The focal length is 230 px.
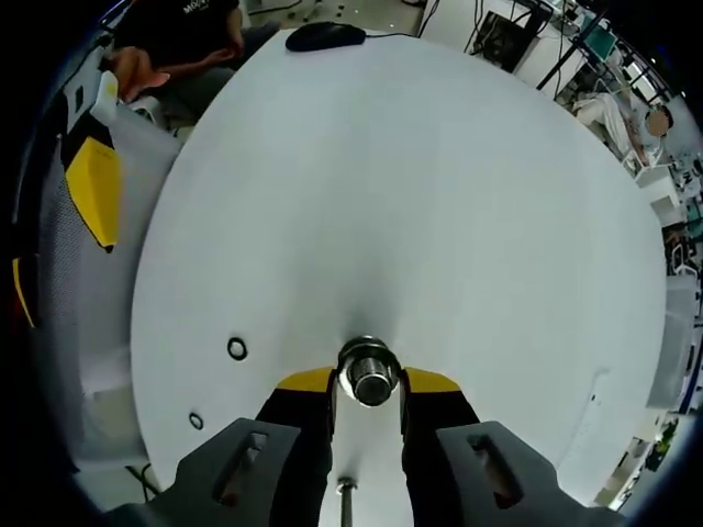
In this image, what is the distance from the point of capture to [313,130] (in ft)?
0.59

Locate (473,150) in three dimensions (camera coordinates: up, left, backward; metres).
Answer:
(0.112, -0.109, -0.183)

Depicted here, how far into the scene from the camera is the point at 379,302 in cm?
16.2

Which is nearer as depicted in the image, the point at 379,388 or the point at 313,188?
the point at 379,388

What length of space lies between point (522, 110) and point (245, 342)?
0.41 meters

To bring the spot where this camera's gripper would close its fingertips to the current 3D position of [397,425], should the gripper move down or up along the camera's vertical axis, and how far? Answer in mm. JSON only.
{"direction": "down", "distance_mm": 60}

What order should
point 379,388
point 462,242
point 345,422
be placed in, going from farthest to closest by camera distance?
point 462,242
point 345,422
point 379,388

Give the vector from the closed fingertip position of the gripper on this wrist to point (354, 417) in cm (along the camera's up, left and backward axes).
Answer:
(-5.1, 0.8, -2.4)

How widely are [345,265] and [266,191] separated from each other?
3.51 inches

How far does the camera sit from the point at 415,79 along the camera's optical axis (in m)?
0.20

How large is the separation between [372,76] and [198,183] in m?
0.22

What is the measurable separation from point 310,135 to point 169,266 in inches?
6.87

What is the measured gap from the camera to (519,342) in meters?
0.16

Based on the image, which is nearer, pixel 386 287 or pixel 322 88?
pixel 386 287

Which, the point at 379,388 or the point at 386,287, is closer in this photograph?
the point at 379,388

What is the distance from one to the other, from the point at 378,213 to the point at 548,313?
7.30 inches

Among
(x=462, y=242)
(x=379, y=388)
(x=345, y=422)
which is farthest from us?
(x=462, y=242)

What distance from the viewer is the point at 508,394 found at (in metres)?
0.15

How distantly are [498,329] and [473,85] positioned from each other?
28.8 cm

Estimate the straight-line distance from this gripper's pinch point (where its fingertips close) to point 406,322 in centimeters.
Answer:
5.2

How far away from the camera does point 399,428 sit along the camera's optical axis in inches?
5.86

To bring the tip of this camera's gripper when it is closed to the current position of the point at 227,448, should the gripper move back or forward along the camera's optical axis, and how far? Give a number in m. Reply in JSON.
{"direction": "back", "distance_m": 0.084}

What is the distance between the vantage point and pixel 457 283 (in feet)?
0.54

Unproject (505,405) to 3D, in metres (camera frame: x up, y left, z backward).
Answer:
(-0.124, -0.131, -0.152)

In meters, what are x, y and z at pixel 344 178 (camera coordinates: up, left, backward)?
(0.071, 0.012, -0.174)

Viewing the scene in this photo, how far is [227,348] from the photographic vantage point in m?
0.15

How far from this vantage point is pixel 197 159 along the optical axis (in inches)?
6.91
